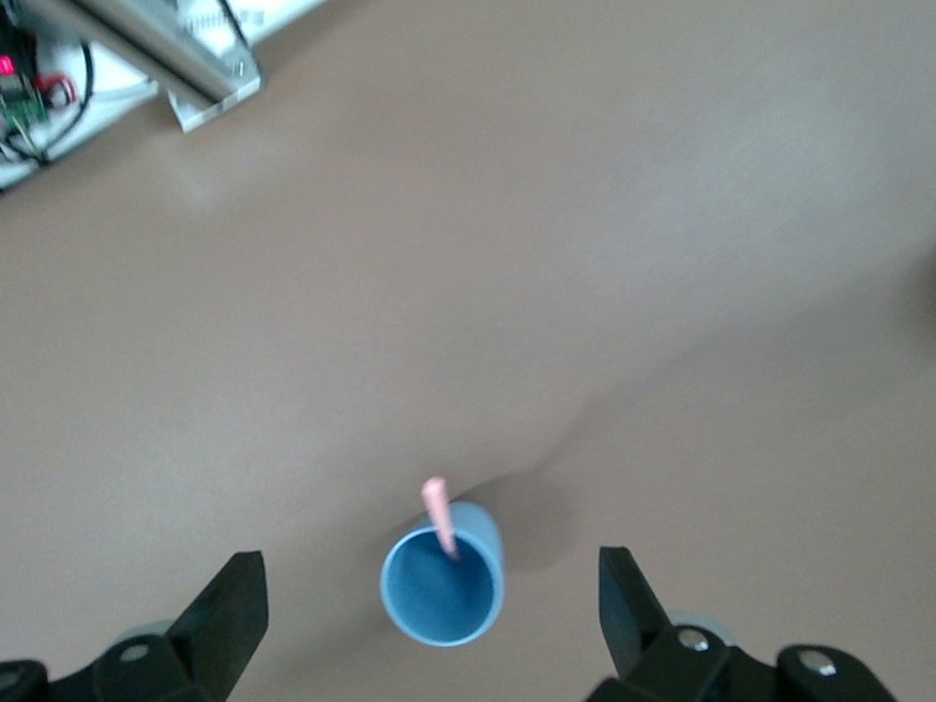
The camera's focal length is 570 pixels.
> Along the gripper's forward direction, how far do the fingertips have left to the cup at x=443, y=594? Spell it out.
Two hundred thirty-four millimetres.
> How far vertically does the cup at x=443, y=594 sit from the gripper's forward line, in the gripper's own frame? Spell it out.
Down by one hundred forty-five millimetres.
